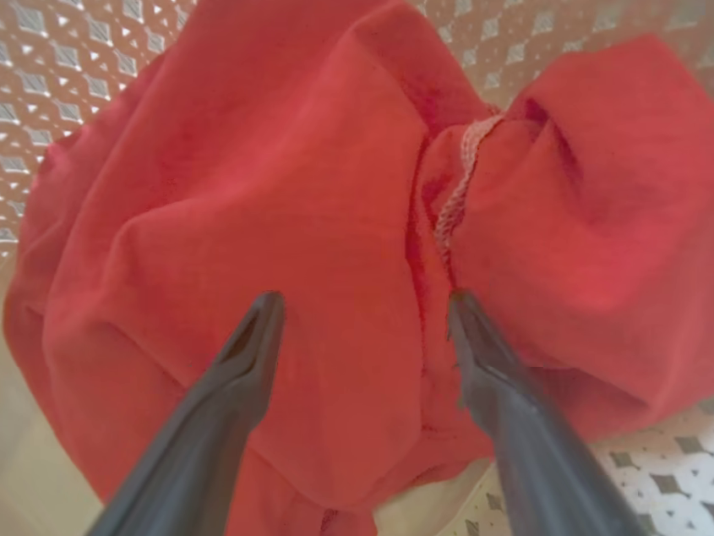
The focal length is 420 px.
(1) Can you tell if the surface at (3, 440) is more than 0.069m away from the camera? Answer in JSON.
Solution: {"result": true}
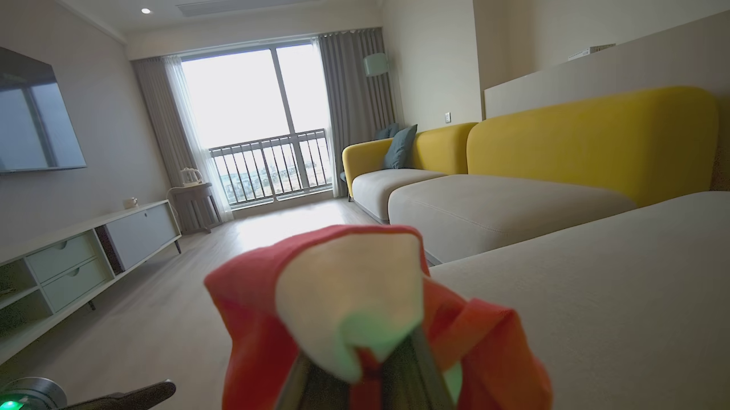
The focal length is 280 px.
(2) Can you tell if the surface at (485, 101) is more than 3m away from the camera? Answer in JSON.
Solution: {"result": false}
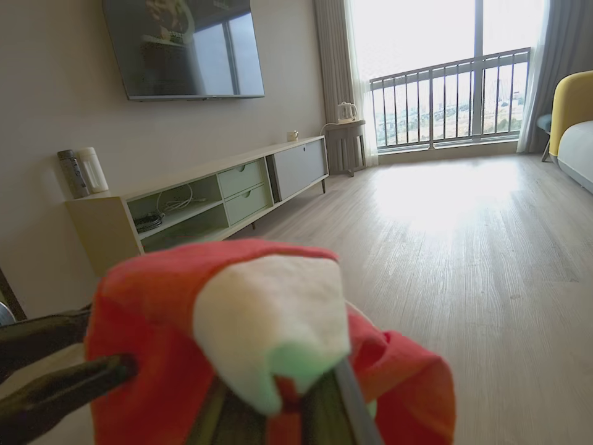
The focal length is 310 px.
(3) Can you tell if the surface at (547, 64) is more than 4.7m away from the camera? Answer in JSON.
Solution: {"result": false}
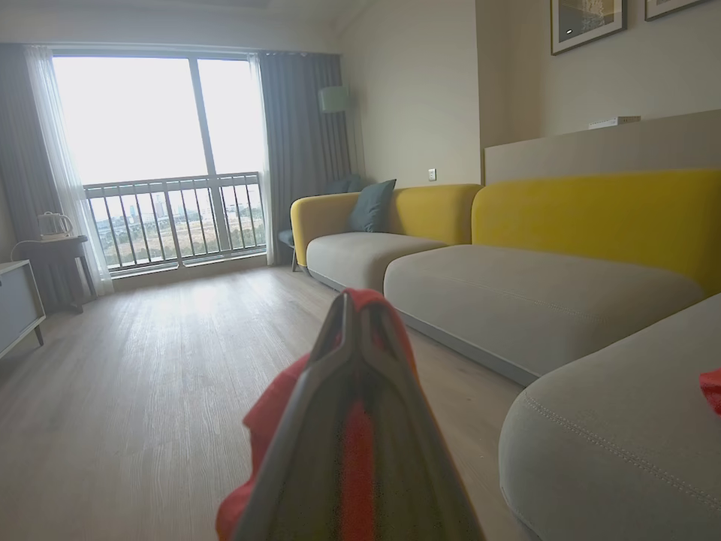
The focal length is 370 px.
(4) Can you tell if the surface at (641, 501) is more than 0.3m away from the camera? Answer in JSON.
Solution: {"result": true}
